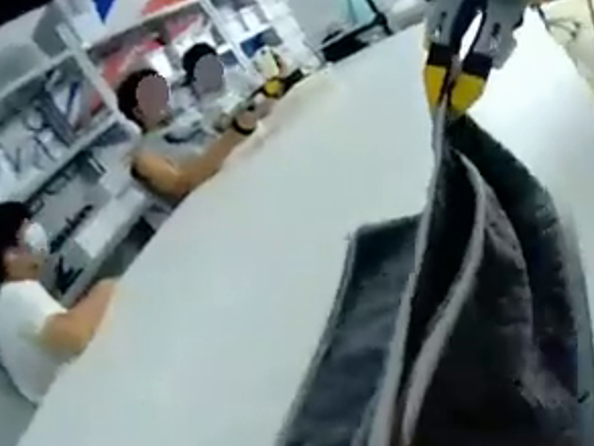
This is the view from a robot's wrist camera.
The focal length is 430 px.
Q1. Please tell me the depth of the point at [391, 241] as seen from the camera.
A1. 420 millimeters.

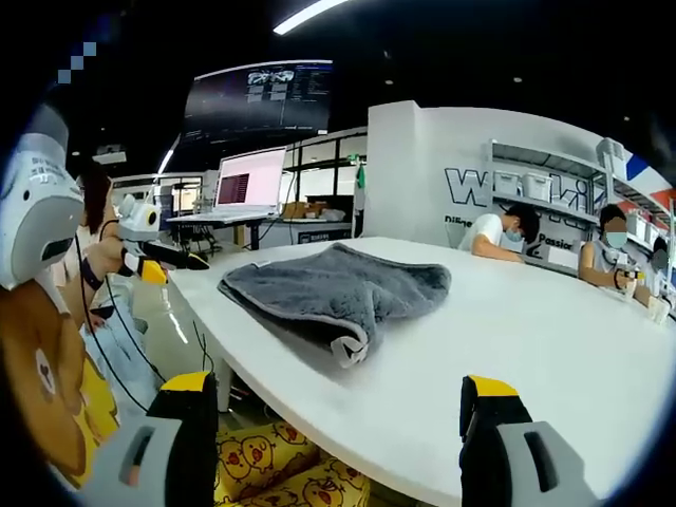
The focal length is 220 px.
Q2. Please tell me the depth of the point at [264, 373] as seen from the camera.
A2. 179 millimeters.

